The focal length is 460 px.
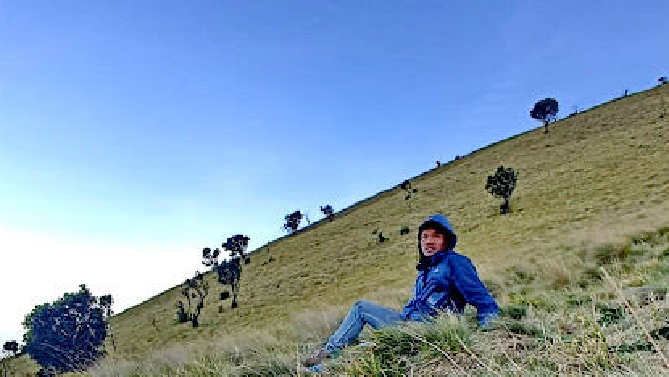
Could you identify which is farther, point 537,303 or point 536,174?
point 536,174

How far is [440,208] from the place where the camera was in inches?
1556

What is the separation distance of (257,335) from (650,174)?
29.5 meters

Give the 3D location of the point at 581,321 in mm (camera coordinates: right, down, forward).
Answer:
(1792, 970, 3125)

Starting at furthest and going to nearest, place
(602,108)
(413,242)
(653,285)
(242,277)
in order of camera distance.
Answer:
(602,108), (242,277), (413,242), (653,285)

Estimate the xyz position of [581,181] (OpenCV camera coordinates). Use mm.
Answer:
(18574, -510, 32098)

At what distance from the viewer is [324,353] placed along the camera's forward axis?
402cm

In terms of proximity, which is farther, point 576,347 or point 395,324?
point 395,324

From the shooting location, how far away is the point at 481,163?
51.3 metres

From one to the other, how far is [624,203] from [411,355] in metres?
25.2

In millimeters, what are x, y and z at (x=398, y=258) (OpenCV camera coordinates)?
(4380, 4633, 30095)

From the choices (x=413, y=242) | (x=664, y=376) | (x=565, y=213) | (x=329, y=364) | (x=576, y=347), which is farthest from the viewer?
(x=413, y=242)

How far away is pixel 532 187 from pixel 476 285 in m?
34.2

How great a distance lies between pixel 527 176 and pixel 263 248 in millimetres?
30720

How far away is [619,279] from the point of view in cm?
570

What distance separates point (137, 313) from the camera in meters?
47.2

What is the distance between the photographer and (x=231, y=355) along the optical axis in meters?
5.86

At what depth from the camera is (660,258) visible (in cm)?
759

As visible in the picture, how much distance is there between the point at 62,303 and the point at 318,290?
19.2m

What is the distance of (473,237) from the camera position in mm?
27562

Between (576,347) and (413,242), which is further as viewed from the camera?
(413,242)

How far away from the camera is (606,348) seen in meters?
2.40

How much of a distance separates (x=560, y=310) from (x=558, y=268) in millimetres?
4643
